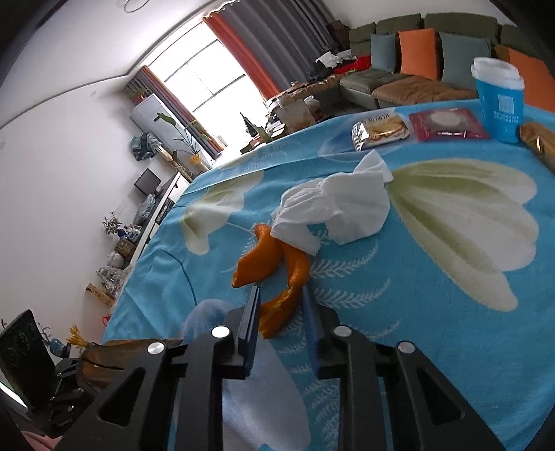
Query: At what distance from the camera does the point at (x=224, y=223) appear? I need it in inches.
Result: 9.5 inches
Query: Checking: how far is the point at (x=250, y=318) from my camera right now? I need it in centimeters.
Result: 8.6 centimeters
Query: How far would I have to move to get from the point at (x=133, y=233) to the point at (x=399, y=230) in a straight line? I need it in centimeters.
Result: 230.9 centimeters
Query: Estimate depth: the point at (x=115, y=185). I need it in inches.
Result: 77.3 inches
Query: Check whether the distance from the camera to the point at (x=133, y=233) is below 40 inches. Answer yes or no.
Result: no
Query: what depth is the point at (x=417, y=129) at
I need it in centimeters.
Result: 16.3 centimeters
